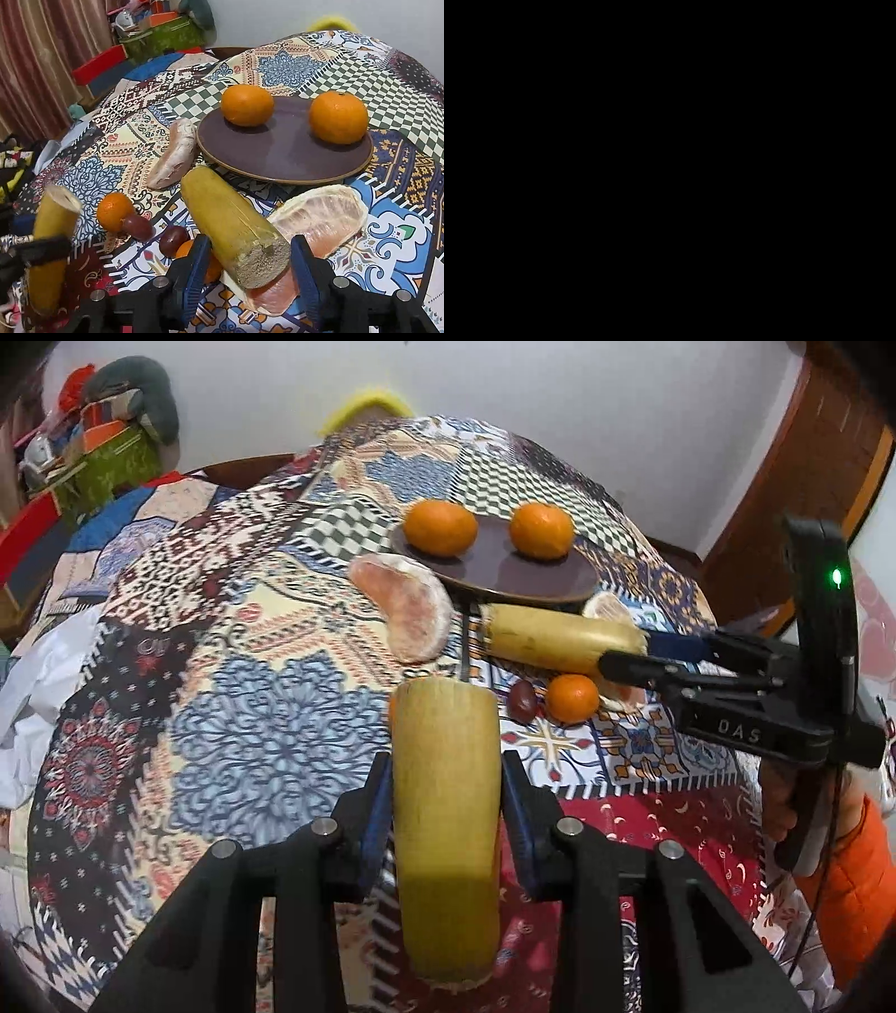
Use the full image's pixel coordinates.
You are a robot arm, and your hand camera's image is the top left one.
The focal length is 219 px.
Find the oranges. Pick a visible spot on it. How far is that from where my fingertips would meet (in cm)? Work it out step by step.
Where the fingertips would meet: at (250, 248), depth ≈ 12.9 cm
Oranges: at (247, 105), depth ≈ 22.5 cm
Forward = object depth - fingertip depth = 22.5 - 12.9 = 9.6 cm
Right of the fingertips ≈ -0.2 cm
Down from the fingertips ≈ -12.6 cm
Total distance = √(forward² + right² + down²) = √(9.6² + (-0.2)² + (-12.6)²) = 15.8 cm
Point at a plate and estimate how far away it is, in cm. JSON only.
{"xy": [283, 155], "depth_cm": 21.5}
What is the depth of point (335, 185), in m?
0.157
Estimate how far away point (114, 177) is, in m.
0.213
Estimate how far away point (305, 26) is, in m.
1.024
